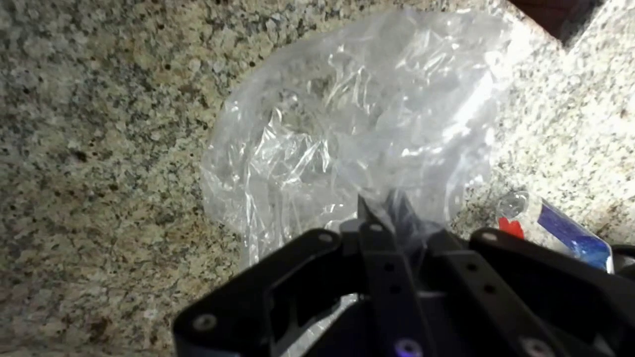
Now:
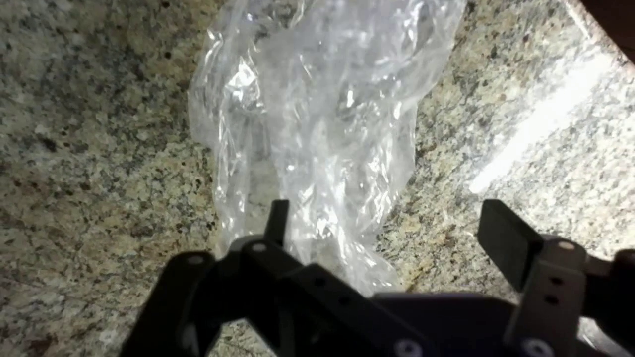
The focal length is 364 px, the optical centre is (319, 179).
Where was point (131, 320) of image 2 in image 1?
[165, 300]
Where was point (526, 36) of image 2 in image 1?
[445, 8]
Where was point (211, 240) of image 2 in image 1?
[223, 217]
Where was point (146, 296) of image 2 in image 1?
[174, 276]
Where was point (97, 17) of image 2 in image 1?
[108, 45]
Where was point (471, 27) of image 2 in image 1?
[401, 7]
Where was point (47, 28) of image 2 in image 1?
[70, 60]
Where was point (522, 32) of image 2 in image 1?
[441, 5]
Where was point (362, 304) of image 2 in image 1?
on the gripper
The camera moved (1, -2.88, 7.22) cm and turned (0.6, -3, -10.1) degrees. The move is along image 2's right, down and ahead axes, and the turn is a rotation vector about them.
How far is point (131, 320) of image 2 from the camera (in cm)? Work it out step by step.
Match in image 1: (165, 300)
Lens distortion: small
With the camera's turn undone = (165, 300) rotated by (-0.6, 3, 10.1) degrees = (168, 275)
Shift in y = 275 - 320 = -45 px
Pixels from centre = 275 - 179 = 96 px
Depth = (focal length * move down - pixels from centre * move ahead) / shift = (364 * (-2.88) - 96 * 7.22) / (-45) = (-1048.32 - 693.12) / (-45) = -1741.44 / (-45) = 38.7 cm
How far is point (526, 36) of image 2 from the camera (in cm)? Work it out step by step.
Match in image 1: (445, 8)
Lens distortion: small
With the camera's turn undone = (445, 8) rotated by (-0.6, 3, 10.1) degrees = (495, 36)
Shift in x = 495 - 526 = -31 px
Pixels from centre = 495 - 319 = 176 px
Depth = (focal length * move right - pixels from centre * move ahead) / shift = (364 * 1 - 176 * 7.22) / (-31) = (364 - 1270.72) / (-31) = -906.72 / (-31) = 29.2 cm
